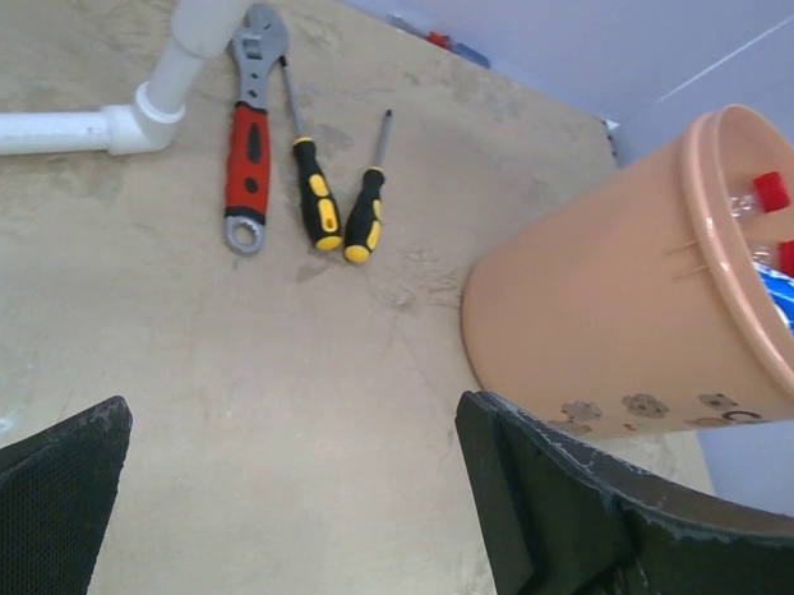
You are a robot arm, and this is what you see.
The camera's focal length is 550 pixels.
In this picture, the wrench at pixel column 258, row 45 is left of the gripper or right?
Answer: Left, no doubt.
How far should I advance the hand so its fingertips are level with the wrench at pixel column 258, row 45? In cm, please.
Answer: Approximately 42.3 cm.
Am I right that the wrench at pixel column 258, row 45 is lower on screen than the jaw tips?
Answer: No.
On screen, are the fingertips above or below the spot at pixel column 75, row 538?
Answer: The fingertips appear above the spot at pixel column 75, row 538 in the picture.
